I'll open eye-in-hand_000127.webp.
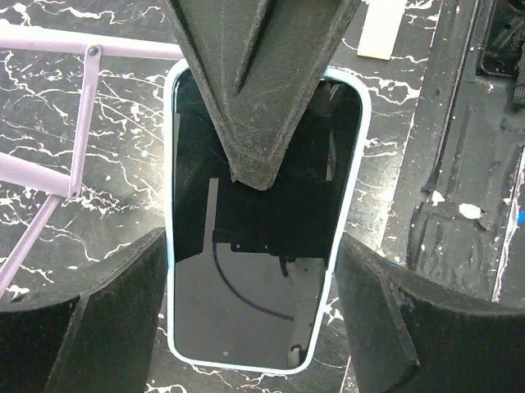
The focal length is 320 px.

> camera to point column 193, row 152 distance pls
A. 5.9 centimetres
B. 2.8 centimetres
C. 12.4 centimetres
C.
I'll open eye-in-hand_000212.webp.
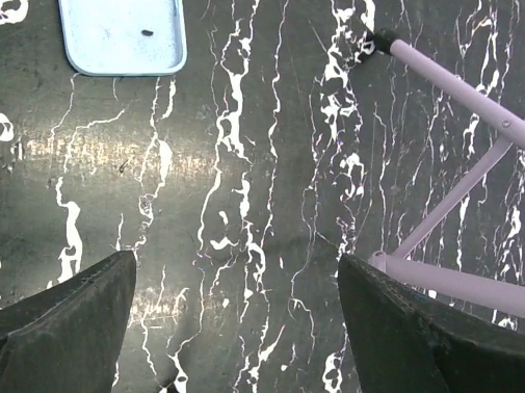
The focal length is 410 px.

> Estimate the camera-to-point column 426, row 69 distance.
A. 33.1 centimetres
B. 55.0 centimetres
A.
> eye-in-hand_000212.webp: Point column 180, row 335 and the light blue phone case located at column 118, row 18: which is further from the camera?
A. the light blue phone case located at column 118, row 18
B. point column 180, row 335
B.
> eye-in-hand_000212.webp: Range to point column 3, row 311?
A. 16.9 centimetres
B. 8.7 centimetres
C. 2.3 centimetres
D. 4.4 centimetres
B.
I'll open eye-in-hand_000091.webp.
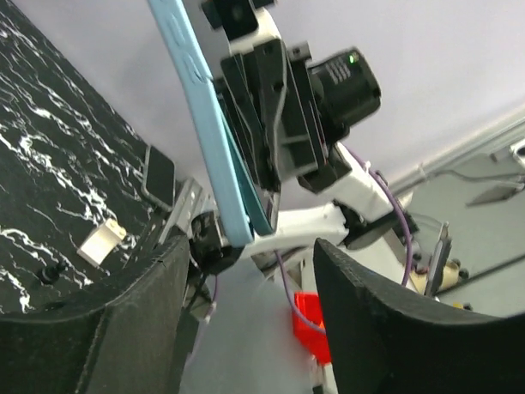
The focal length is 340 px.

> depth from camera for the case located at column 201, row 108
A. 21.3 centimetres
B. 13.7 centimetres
B.
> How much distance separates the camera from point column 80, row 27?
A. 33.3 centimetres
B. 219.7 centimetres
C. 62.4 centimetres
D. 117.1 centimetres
C.
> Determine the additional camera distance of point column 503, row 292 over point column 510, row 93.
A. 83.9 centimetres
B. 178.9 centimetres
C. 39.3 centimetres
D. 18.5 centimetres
B.
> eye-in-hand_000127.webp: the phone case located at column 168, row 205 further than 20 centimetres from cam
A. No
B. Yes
A.
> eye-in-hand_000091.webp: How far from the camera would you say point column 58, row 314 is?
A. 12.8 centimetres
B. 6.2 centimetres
B.
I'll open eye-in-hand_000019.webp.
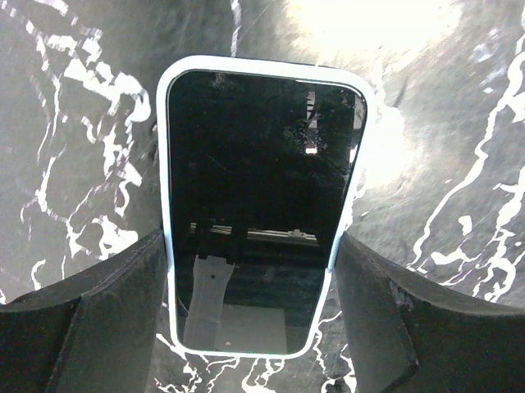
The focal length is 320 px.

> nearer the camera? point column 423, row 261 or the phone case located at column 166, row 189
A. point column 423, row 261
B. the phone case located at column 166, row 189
B.
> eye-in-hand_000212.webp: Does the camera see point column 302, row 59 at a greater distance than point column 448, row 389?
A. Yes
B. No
A.
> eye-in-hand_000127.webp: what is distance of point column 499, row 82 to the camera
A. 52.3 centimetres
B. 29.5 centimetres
B.
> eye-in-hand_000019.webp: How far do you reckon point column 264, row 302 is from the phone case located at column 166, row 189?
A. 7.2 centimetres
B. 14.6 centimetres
A.
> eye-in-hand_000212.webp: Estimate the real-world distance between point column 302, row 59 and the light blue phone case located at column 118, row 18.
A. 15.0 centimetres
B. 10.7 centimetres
A.
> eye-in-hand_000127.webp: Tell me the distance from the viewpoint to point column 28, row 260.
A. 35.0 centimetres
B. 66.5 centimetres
A.
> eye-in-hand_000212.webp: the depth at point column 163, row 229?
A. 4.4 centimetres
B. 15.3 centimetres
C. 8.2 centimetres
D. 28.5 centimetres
D.
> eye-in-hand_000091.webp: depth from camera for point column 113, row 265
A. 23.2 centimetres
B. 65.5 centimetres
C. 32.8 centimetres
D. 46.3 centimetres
D.
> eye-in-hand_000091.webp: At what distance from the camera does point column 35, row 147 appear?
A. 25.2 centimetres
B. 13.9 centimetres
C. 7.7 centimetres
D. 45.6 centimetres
D.
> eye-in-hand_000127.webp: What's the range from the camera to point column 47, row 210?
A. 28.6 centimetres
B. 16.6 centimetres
A.
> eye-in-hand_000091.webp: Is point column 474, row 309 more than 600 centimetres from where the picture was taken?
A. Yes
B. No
B.
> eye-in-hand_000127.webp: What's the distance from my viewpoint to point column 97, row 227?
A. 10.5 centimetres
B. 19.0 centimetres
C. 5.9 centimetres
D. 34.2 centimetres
D.
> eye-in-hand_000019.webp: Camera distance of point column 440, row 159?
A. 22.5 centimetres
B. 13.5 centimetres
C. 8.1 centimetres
B.
